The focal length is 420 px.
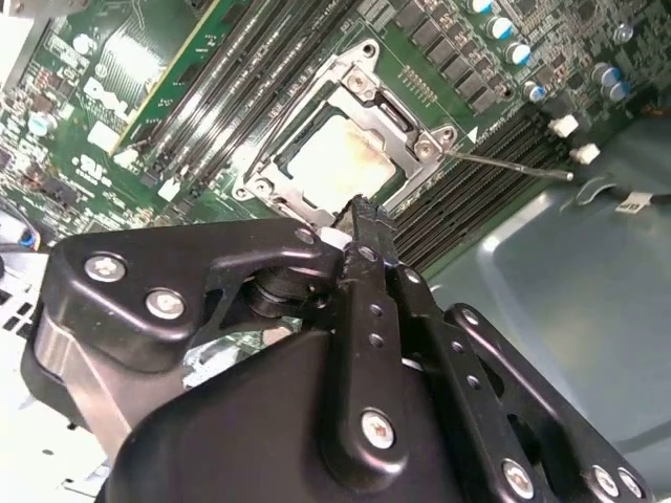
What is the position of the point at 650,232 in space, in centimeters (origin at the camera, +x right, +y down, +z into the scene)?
(13.1, -0.7, 17.0)

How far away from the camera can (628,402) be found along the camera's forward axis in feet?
0.461

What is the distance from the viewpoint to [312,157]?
7.94 inches

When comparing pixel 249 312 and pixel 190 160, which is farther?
pixel 190 160

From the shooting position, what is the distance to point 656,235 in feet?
0.548

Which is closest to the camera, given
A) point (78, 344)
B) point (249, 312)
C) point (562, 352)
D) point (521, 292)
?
point (78, 344)

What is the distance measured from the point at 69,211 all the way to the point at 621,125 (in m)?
0.290

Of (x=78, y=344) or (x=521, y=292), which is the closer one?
(x=78, y=344)

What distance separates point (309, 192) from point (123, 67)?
0.333 feet

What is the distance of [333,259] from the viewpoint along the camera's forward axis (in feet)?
0.387

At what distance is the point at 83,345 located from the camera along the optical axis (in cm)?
6.6

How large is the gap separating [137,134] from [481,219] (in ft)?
0.583

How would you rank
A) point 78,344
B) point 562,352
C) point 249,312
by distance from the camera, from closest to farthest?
1. point 78,344
2. point 249,312
3. point 562,352

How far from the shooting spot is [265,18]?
173 millimetres

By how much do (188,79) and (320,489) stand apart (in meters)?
0.170

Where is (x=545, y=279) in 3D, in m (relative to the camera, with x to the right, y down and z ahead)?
(0.100, 0.014, 0.195)

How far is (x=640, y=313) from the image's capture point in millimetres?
155

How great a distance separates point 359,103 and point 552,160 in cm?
10.4

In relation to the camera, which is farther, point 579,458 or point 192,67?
point 192,67

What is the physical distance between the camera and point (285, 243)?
10.4 centimetres

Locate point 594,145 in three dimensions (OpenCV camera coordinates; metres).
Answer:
(0.122, -0.049, 0.192)

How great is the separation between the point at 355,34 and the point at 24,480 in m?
0.282

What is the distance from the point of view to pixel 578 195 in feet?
0.673
